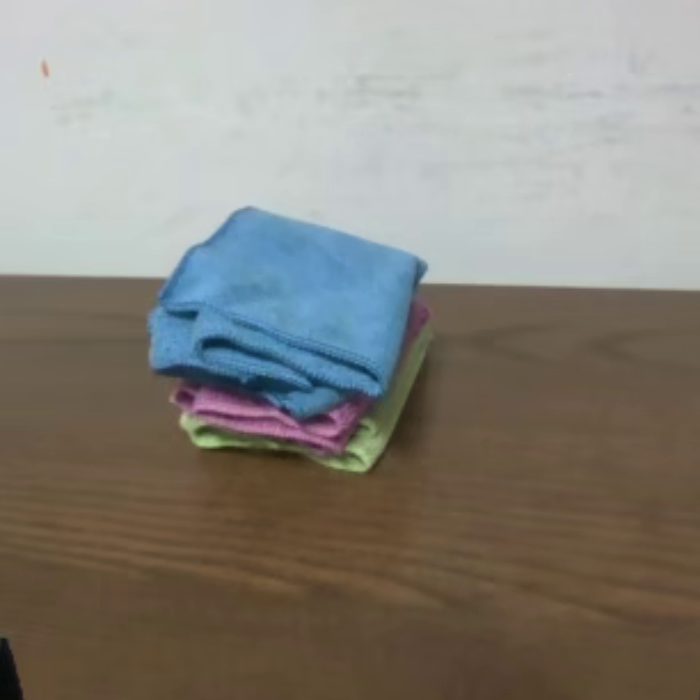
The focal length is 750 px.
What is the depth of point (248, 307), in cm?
37.6
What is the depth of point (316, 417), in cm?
38.6
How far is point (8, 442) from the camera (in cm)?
45.0
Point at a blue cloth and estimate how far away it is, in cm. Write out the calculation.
Pixel: (280, 319)
Edges: (171, 279), (398, 349)
Size in the image = √((398 − 171)² + (349 − 279)²) = 238 px
Physical size ≈ 12.7 cm
Depth = focal length × physical size / size in the image = 750 × 12.7 / 238 = 40.0 cm
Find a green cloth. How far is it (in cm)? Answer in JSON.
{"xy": [360, 456], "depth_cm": 40.1}
